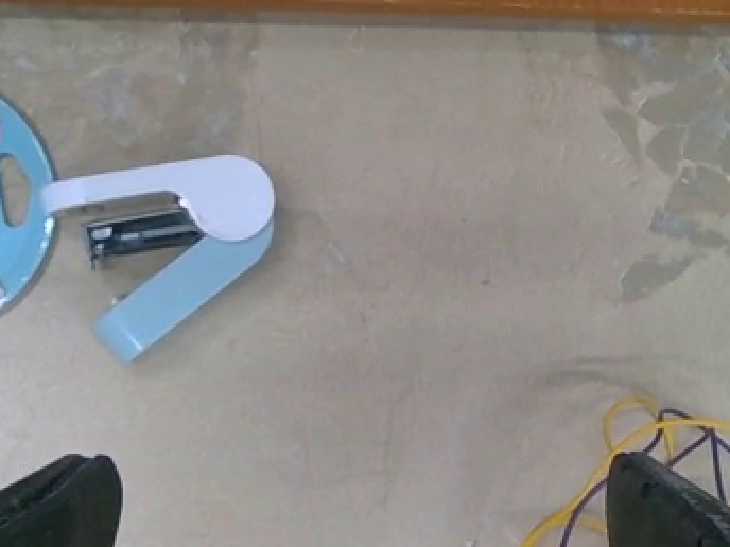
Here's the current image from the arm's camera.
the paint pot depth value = not in frame
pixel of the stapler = <172, 238>
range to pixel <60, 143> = 28.9 centimetres
